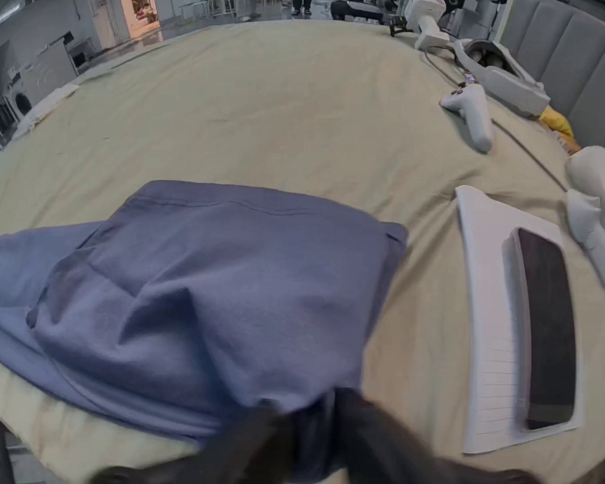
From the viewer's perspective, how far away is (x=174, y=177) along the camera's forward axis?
0.20m

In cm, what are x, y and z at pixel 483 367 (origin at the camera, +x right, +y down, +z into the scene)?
(11.5, 7.6, 11.7)

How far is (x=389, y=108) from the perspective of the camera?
0.26 meters

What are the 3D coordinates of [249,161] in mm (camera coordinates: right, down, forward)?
(-46, -70, 208)

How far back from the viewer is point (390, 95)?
0.28 m

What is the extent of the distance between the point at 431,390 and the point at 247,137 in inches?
9.86

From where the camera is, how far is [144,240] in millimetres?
152

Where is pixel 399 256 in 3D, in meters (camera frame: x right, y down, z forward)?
(0.062, 0.008, 0.154)

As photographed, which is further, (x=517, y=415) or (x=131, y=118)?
(x=131, y=118)

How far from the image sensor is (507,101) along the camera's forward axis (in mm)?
317

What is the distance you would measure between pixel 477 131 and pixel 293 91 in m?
0.22

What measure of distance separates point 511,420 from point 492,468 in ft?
0.12

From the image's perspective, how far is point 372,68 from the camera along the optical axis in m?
0.34

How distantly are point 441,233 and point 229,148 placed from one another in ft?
0.64

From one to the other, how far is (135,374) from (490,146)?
383 mm

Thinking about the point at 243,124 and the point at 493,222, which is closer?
the point at 493,222

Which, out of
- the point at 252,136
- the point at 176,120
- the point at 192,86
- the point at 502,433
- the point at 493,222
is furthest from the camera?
the point at 192,86

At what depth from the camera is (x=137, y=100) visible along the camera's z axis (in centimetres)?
30.8

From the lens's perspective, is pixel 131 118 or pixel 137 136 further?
pixel 131 118

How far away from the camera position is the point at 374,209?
0.18 meters

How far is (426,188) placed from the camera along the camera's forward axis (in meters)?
0.19

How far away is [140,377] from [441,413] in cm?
17.0

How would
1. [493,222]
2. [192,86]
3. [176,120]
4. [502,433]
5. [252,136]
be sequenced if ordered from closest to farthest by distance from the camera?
1. [502,433]
2. [493,222]
3. [252,136]
4. [176,120]
5. [192,86]
